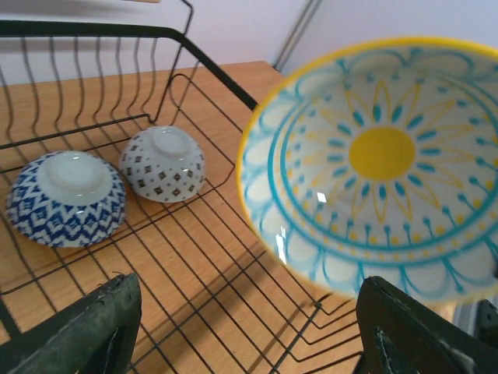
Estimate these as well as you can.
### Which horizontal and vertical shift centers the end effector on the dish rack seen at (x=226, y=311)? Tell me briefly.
Just 2.7 cm left and 21.4 cm down.

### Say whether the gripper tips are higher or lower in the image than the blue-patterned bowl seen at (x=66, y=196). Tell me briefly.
In the image, the gripper tips appear lower than the blue-patterned bowl seen at (x=66, y=196).

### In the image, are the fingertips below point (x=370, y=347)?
No.

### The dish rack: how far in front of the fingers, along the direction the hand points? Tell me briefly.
That'd be 18.2 cm.

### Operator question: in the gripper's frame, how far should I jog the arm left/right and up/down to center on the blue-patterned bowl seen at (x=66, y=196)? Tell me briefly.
The gripper should go 17.5 cm left and 6.4 cm down.

